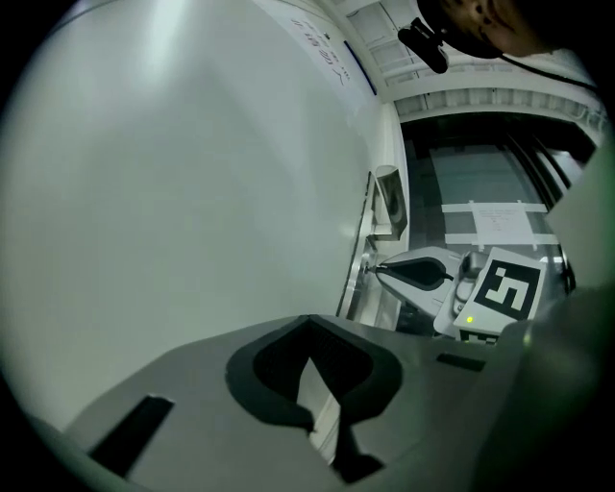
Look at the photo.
estimated depth of pixel (309, 280): 141 millimetres
pixel (436, 219) to pixel (258, 273) depth separation: 494 millimetres
viewer distance to pixel (366, 140): 276 millimetres
farther from lens, pixel (207, 260) or pixel (274, 309): pixel (274, 309)
pixel (249, 125) camera distance: 86 millimetres
line length pixel (309, 280) to pixel (207, 260): 94 millimetres
